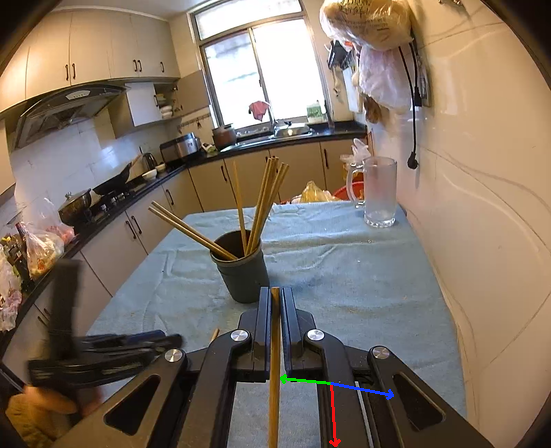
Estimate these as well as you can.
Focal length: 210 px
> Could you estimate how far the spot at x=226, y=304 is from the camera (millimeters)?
353mm
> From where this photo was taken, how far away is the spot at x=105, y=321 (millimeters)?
343mm
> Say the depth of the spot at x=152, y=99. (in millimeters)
1375mm
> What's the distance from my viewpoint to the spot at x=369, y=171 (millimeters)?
396mm
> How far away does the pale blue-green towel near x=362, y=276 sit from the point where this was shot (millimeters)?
342mm
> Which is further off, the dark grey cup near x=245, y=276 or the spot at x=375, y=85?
the spot at x=375, y=85
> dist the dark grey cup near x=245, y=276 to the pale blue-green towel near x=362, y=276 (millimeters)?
200mm
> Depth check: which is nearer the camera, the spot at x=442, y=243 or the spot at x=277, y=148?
the spot at x=442, y=243
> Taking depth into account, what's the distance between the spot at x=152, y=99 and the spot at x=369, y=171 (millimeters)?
1952mm
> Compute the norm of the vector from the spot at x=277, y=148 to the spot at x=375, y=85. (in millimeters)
989mm
